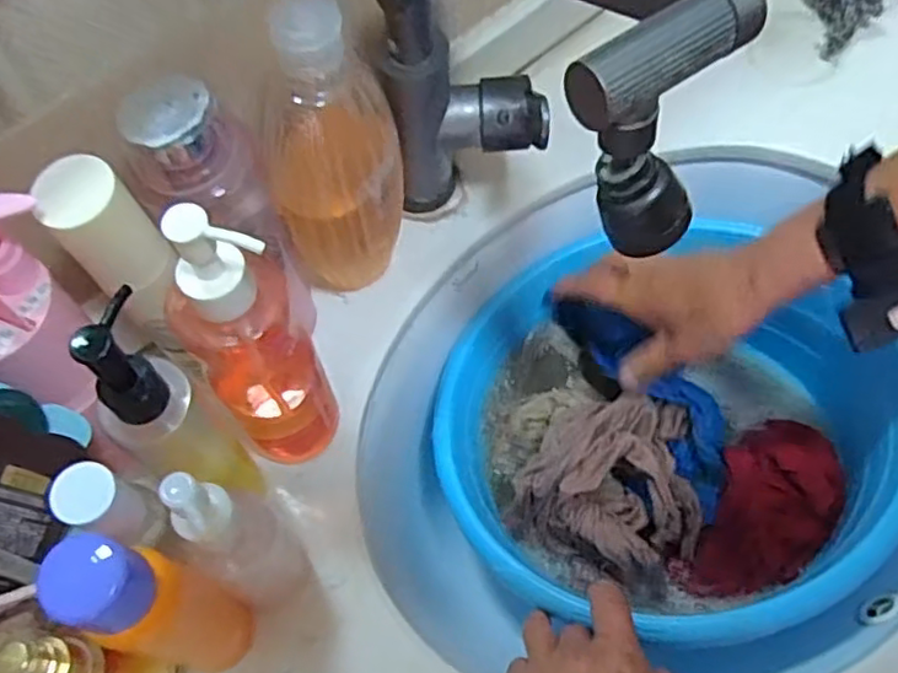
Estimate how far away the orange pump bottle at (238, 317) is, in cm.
38.7
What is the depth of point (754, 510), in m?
0.508
